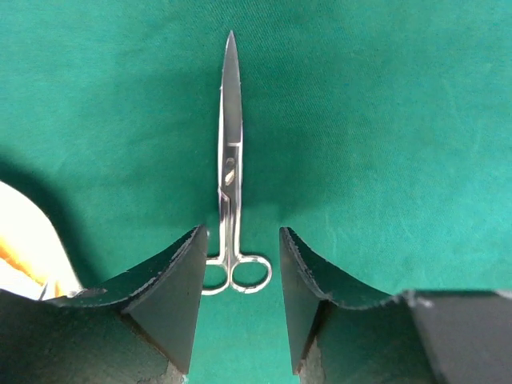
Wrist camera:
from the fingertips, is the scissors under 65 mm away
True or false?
True.
